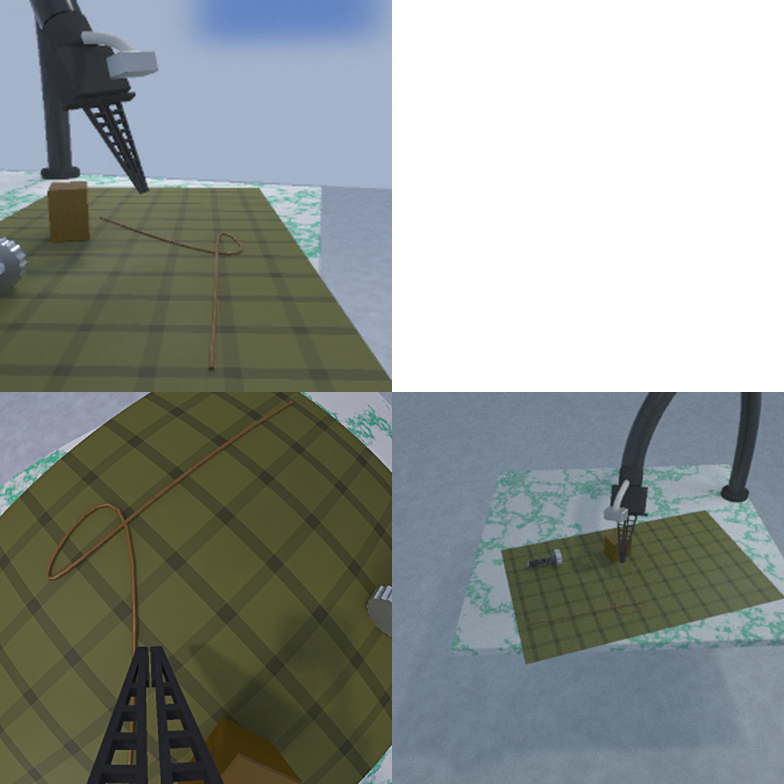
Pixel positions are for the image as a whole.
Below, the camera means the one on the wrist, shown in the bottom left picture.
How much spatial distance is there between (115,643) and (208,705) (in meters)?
0.082

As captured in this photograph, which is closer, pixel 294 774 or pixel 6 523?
pixel 294 774

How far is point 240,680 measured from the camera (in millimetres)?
190

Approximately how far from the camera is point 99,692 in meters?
0.184

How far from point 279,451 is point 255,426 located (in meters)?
0.034

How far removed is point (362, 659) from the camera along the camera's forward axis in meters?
0.196

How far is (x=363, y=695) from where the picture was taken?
191 millimetres

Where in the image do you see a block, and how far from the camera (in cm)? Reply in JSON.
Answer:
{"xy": [245, 772], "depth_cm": 11.8}

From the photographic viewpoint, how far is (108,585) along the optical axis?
19.7cm

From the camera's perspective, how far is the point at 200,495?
0.694 ft

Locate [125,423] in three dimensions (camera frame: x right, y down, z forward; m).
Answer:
(-0.063, -0.159, 0.222)

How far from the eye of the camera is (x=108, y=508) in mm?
207

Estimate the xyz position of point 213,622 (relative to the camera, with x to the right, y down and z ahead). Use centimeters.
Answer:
(1.3, 2.4, 19.6)

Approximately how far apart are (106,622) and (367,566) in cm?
22.4

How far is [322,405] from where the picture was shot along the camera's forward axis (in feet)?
0.784

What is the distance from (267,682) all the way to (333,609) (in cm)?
7.9
